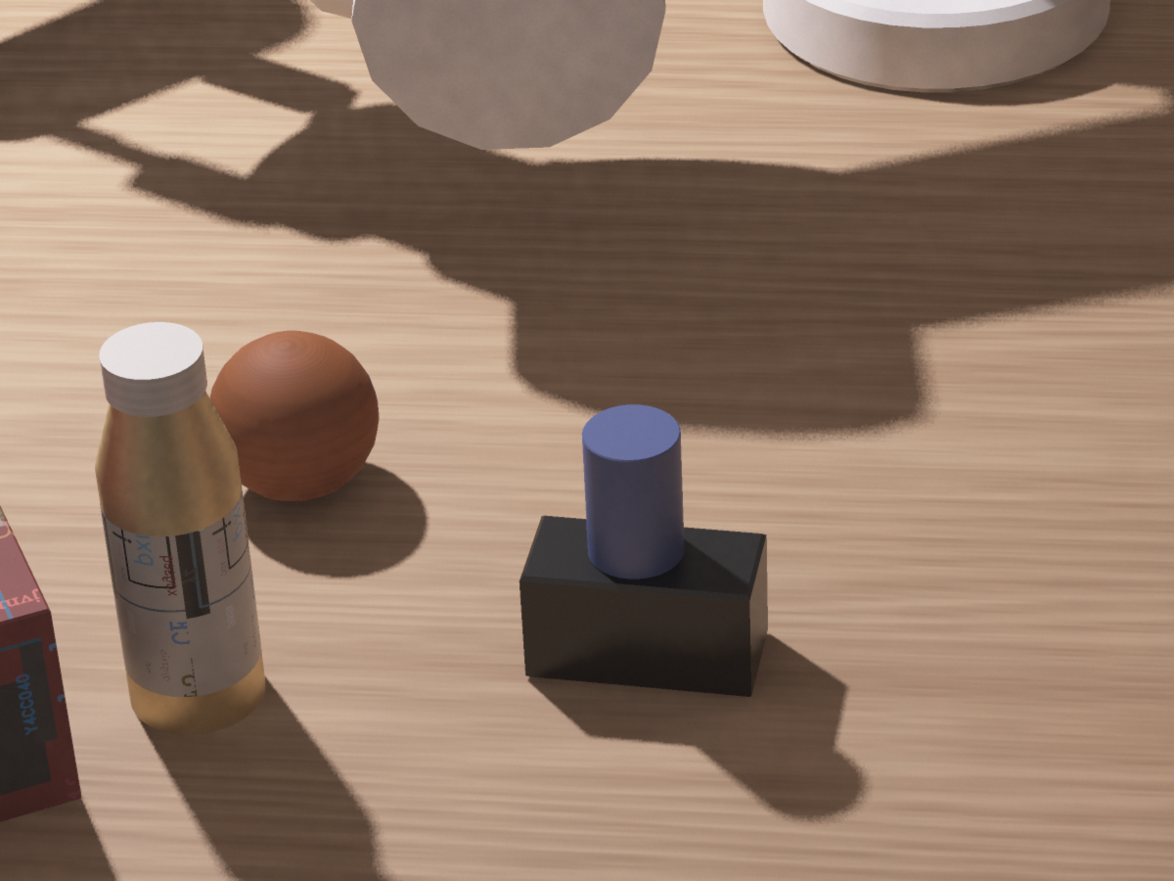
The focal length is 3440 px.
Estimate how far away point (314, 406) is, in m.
1.116
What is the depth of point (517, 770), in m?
1.034
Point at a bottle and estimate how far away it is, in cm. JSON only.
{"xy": [176, 535], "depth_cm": 101.1}
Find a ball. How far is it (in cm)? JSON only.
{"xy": [296, 414], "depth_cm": 111.5}
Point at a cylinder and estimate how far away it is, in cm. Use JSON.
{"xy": [633, 491], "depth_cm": 102.5}
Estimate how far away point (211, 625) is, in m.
1.033
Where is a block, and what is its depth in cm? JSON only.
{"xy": [648, 618], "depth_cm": 104.6}
